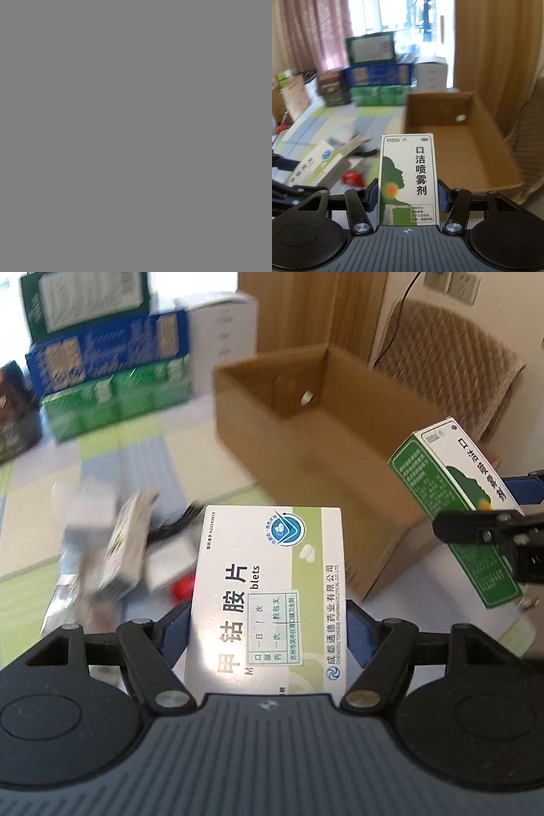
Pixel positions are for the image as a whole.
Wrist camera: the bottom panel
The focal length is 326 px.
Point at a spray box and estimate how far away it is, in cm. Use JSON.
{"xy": [436, 479], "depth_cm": 18.2}
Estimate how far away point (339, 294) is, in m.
0.722
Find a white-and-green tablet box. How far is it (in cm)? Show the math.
Pixel: (270, 593)
Opposite edges: (191, 603), (345, 605)
Apparent span = √((345 - 191)² + (605 - 603)²) = 154 px
Real span ≈ 6.8 cm
Distance from the camera = focal length · real span / apparent span = 326 · 6.8 / 154 = 14.4 cm
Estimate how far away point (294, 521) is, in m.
0.159
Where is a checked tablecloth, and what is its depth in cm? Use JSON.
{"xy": [35, 493], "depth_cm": 41.0}
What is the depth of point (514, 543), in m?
0.128
